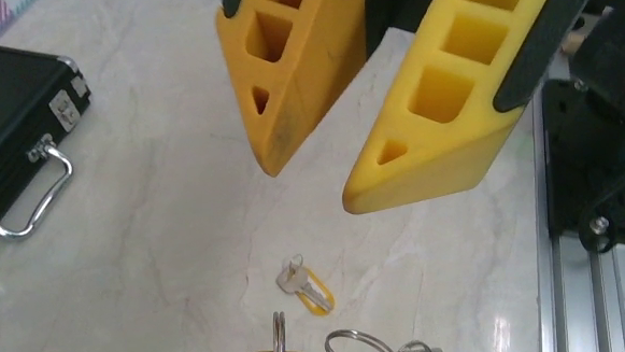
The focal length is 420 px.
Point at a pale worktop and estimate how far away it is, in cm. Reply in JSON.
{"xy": [153, 249], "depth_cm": 39.3}
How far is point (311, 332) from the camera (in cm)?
34.0
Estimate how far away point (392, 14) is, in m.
0.142
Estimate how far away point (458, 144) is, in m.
0.086
